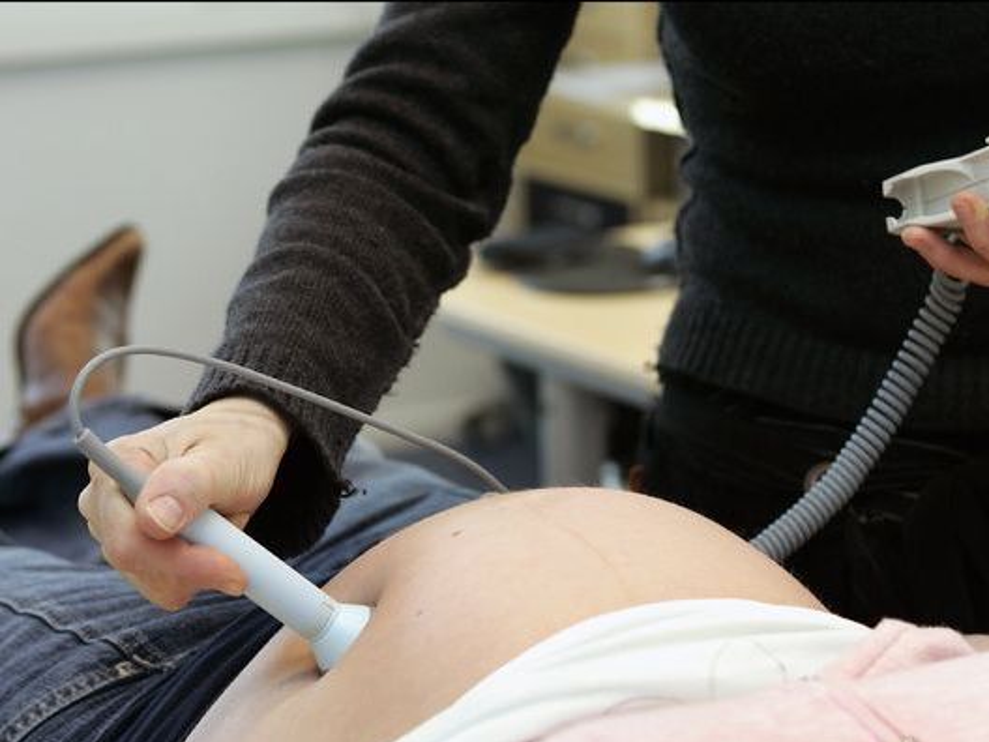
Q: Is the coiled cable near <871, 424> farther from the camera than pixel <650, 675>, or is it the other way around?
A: the coiled cable near <871, 424>
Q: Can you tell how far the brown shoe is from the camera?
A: 7.9 feet
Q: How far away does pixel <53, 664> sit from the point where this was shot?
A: 4.9 feet
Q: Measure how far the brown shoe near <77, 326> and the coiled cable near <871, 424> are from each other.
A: 3.4 feet
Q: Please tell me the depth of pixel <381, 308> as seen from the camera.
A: 5.2 feet
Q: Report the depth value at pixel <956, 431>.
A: 5.6 feet
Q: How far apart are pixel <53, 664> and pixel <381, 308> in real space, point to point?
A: 0.9 feet
